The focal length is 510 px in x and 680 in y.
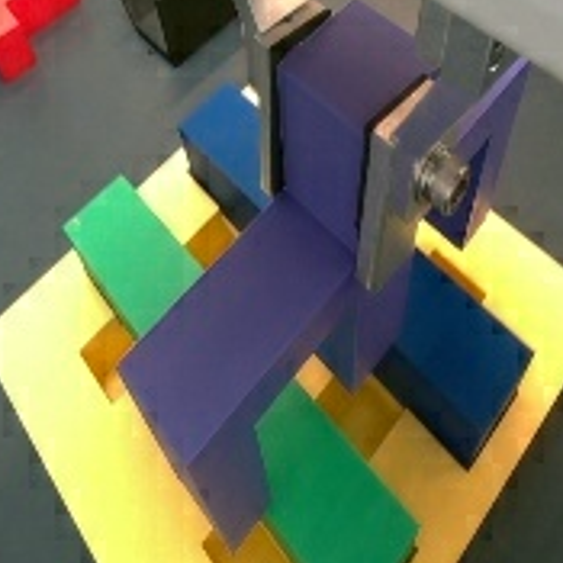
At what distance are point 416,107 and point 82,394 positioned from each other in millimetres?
187

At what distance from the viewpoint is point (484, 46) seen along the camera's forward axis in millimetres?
128

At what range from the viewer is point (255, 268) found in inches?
7.63

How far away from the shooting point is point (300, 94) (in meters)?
0.175

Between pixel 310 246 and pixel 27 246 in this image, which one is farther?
pixel 27 246

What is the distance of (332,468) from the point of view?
0.628 feet

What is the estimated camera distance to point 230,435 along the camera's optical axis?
0.579 feet

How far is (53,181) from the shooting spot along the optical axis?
39.7cm

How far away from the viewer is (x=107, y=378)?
28.1 cm

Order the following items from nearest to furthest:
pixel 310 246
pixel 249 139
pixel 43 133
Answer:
pixel 310 246 < pixel 249 139 < pixel 43 133

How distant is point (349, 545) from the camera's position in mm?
179

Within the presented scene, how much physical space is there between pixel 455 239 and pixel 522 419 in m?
0.067

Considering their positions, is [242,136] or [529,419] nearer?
[529,419]

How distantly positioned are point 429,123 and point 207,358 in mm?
95

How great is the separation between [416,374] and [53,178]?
0.314 metres

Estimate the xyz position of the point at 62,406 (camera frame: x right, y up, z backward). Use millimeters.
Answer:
(-106, -46, -247)

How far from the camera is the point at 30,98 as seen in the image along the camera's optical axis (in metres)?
0.445

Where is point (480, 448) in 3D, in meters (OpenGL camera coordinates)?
(0.084, -0.053, -0.207)

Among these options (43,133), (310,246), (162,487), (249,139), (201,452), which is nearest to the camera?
(201,452)

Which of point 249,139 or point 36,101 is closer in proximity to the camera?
point 249,139

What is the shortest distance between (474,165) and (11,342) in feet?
0.825

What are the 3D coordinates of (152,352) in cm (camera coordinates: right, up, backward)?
(-4.6, -1.9, -18.1)

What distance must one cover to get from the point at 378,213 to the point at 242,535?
0.445 ft
